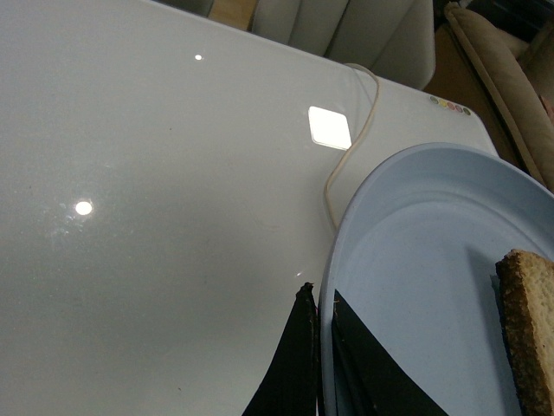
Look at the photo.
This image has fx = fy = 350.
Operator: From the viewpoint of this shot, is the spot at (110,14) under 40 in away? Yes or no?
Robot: Yes.
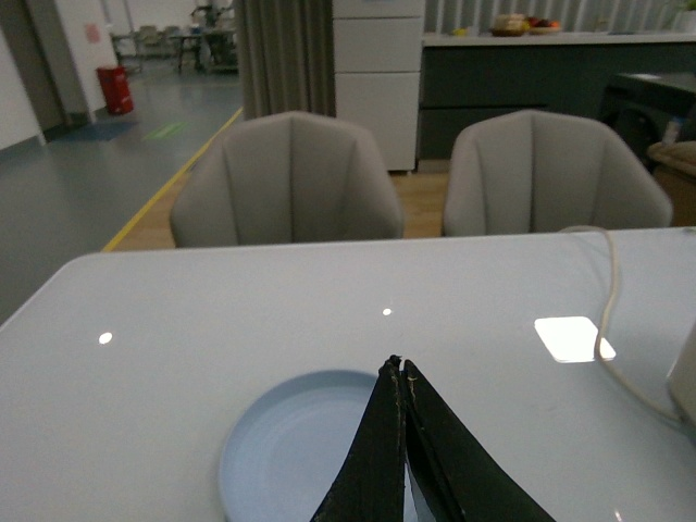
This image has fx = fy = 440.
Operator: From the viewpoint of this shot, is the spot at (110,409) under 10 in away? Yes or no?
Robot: No.
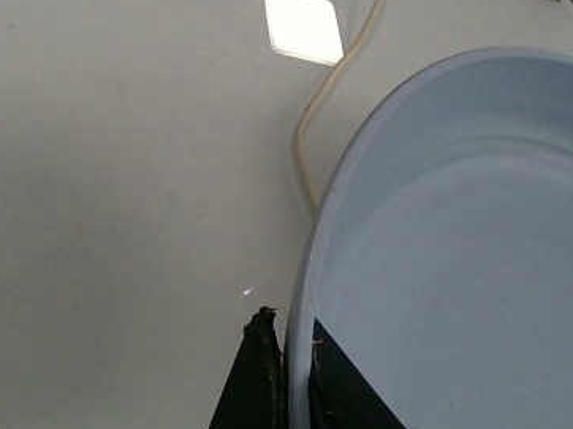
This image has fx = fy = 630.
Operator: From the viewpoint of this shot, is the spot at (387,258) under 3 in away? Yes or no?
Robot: No.
